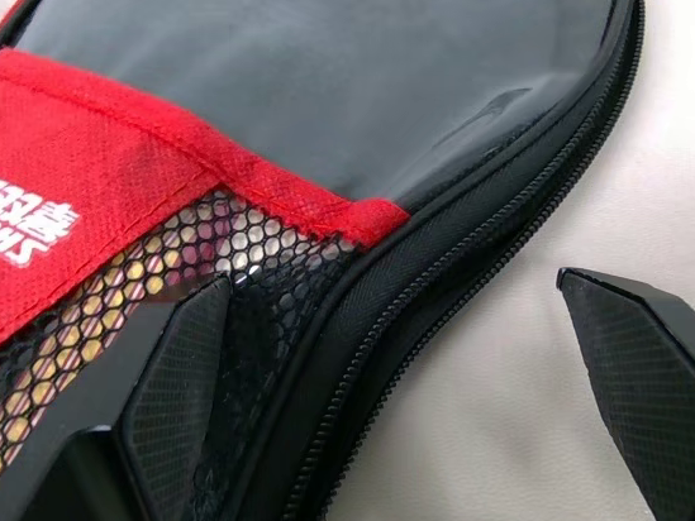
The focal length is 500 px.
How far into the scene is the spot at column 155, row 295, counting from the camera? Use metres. 0.09
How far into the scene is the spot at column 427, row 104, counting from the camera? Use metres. 0.12
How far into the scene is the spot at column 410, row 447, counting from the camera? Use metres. 0.10
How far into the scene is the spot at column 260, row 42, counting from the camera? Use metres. 0.13
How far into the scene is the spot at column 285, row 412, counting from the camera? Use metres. 0.09
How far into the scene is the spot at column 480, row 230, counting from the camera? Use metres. 0.11
